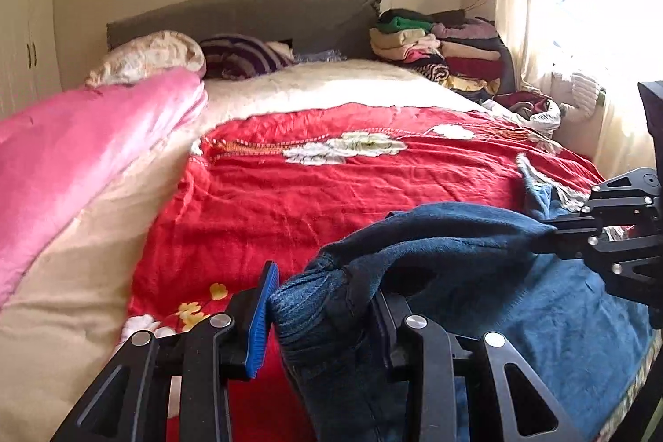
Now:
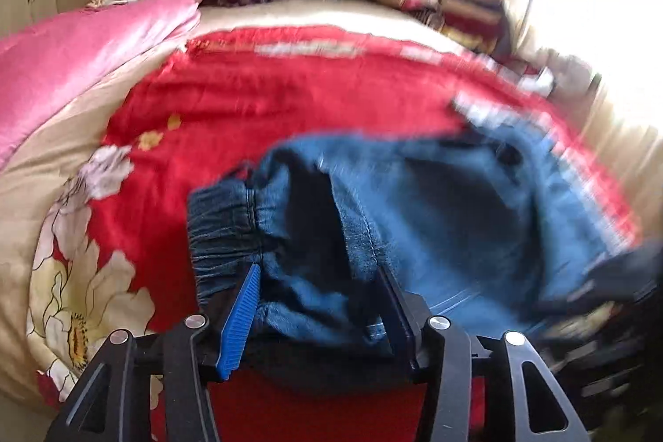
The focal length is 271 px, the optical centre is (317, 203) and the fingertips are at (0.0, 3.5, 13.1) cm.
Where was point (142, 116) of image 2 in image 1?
[175, 278]
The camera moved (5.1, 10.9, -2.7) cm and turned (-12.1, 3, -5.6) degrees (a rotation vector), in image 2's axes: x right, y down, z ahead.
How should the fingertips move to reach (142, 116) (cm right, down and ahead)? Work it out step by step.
In image 1: (175, 278)
Lens distortion: too large to triangulate
Estimated depth ≈ 24.9 cm
Right of the camera ≈ -19.9 cm
Down from the camera ≈ -9.9 cm
Offset = (right, down, depth) - fingertips = (-19.9, -9.9, 24.9) - (0.0, 3.5, 13.1) = (-19.9, -13.4, 11.8) cm
If I closed now, would that point be between the fingertips? no
